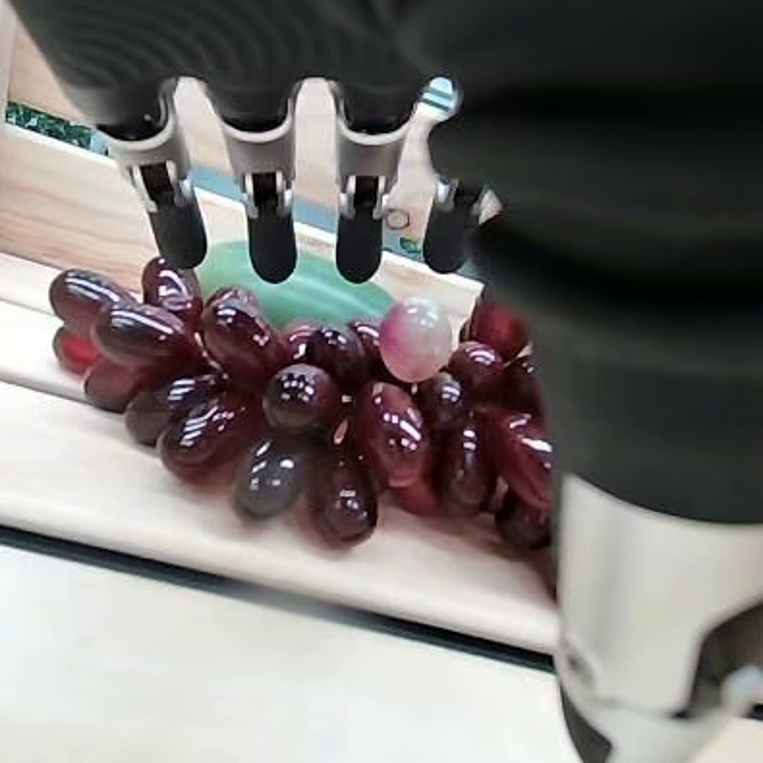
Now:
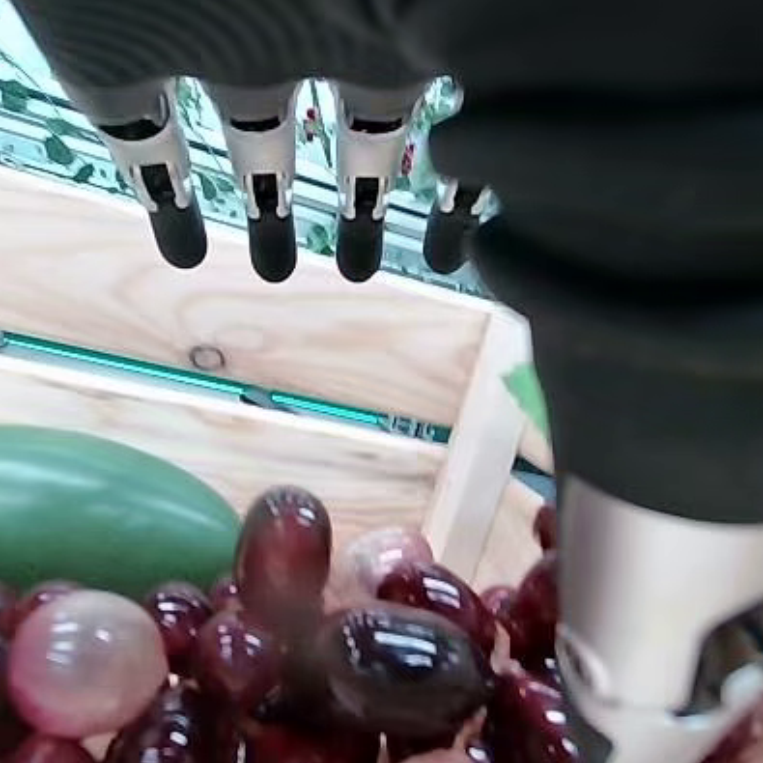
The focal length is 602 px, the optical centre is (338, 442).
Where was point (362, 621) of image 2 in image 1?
hidden
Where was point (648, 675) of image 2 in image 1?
on the gripper
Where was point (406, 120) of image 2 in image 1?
on the gripper
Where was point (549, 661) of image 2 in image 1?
hidden
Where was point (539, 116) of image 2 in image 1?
on the gripper
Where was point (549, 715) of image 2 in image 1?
hidden
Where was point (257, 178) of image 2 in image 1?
on the gripper
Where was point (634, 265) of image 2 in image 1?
on the gripper
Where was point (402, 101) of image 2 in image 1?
on the gripper
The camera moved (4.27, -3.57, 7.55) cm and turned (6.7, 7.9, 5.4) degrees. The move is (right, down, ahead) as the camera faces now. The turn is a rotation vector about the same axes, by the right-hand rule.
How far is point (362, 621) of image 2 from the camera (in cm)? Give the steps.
In image 1: hidden, so can't triangulate
Depth ≈ 10.6 cm
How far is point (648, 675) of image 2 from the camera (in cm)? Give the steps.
In image 1: it moves with the camera, so can't triangulate
Depth ≈ 7.0 cm
